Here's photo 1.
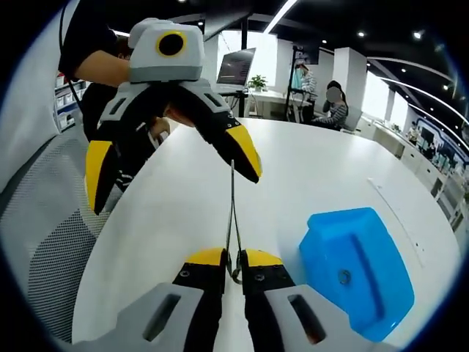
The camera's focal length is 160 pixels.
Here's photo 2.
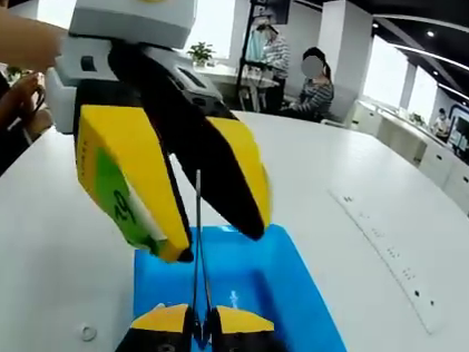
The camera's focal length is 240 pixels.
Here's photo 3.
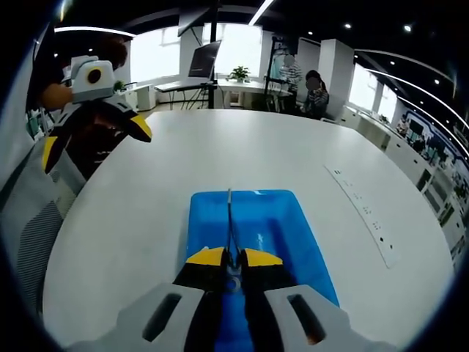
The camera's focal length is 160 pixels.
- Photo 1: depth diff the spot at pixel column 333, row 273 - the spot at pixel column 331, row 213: -0.053 m
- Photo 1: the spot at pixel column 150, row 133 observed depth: 0.831 m
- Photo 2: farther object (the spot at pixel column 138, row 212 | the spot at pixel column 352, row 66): the spot at pixel column 352, row 66
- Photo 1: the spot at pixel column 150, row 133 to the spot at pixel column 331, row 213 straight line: 0.987 m
